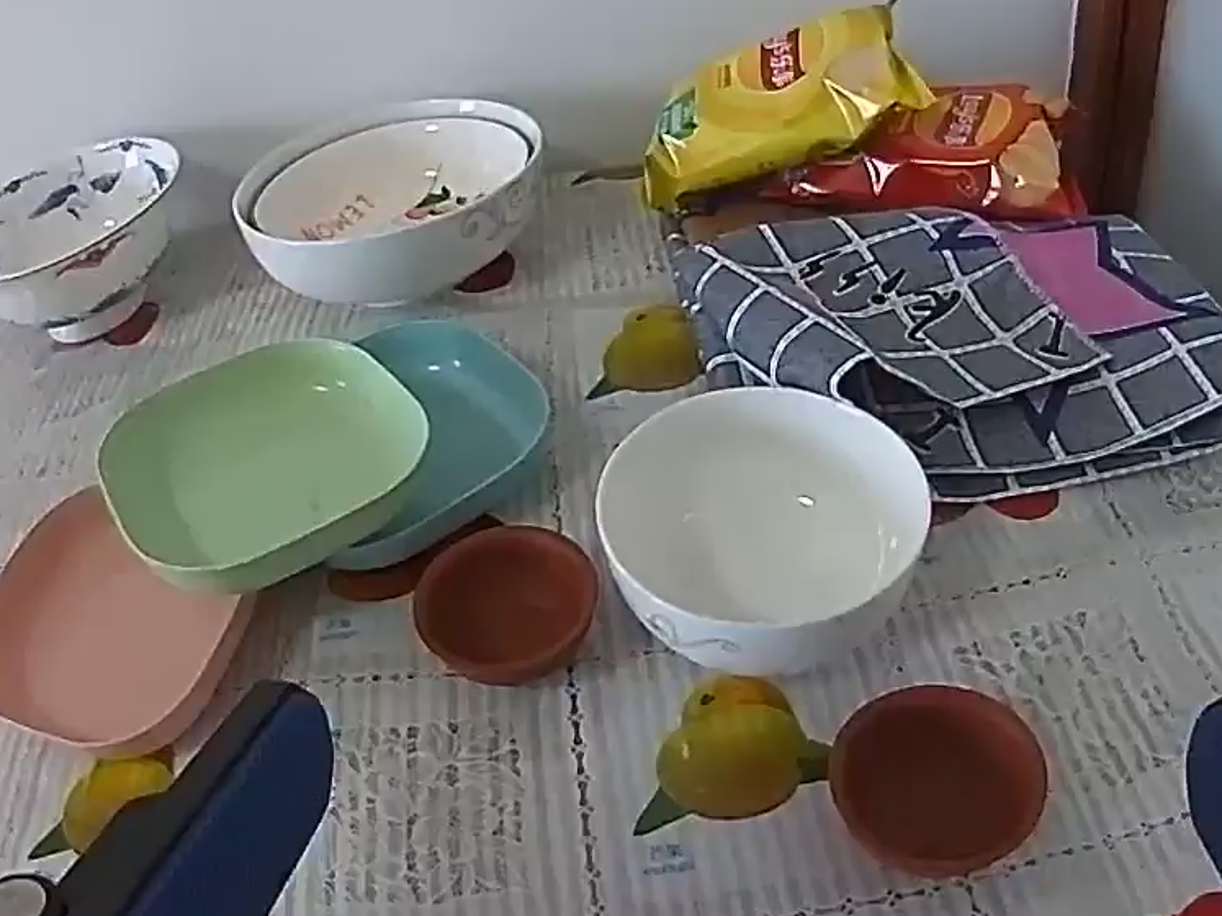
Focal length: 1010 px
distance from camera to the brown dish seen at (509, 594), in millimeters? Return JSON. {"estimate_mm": 387}
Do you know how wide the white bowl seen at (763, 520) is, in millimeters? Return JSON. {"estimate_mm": 121}
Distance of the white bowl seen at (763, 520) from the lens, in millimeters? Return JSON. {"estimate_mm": 408}
